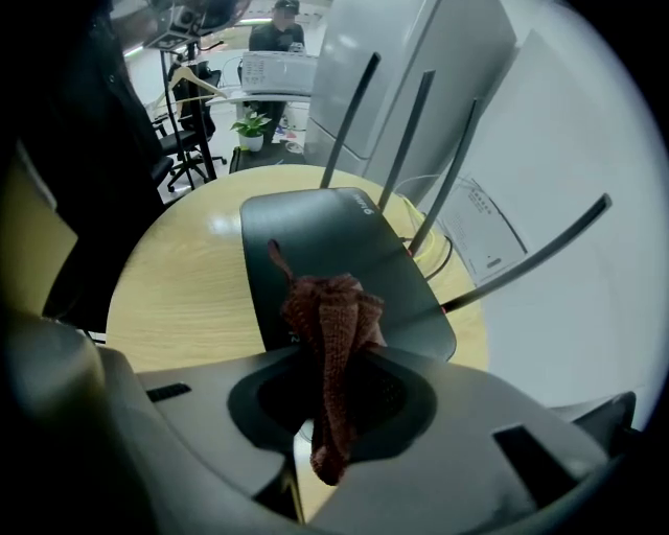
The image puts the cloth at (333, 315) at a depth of 8.7 centimeters.
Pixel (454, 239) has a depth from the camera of 48.5 centimeters.
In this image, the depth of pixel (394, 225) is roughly 27.2 centimeters.
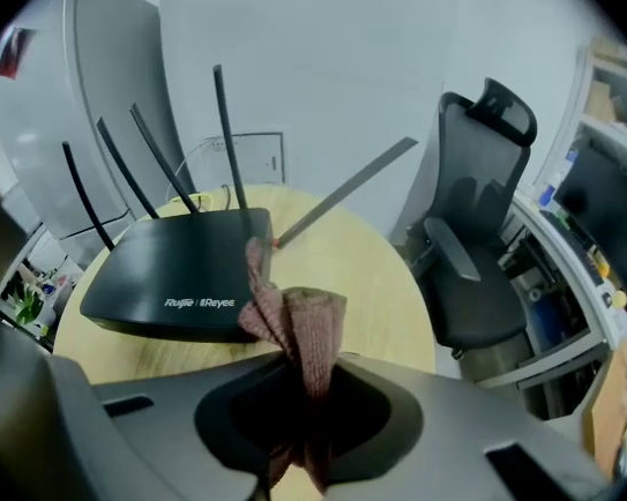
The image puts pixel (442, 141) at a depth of 45.3 centimeters.
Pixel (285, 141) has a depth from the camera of 53.5 centimeters.
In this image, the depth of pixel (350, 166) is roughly 59.3 centimeters.
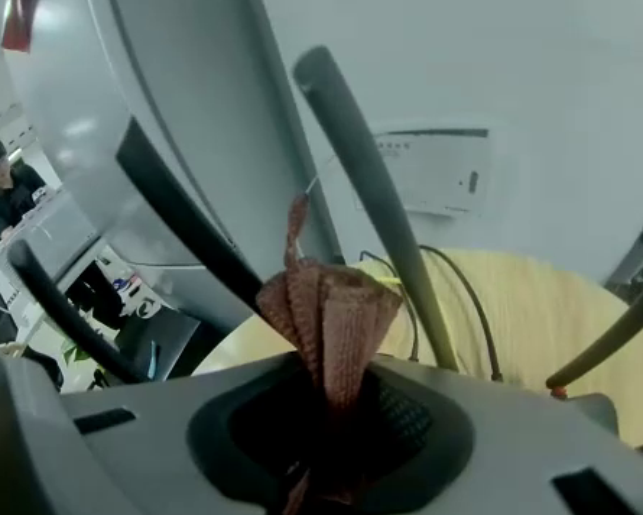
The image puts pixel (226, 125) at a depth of 41.4 centimeters.
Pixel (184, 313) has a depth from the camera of 65.6 centimeters.
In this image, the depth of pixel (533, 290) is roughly 17.6 centimeters.
